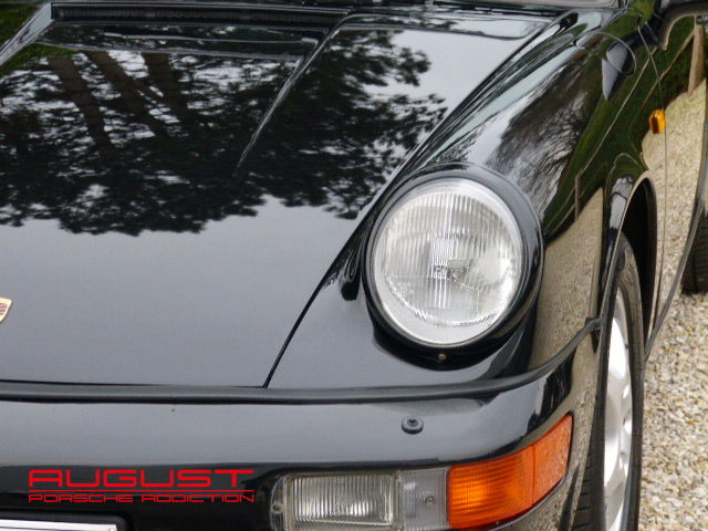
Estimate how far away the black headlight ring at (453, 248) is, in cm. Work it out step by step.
Edge pixels: (454, 168), (454, 350)
Actual size ≈ 23.2 cm
Size in pixels = 350 - 168 = 182 px
Focal length ≈ 2460 px
Distance from the camera = focal length × actual size / size in pixels = 2460 × 23.2 / 182 = 313.6 cm
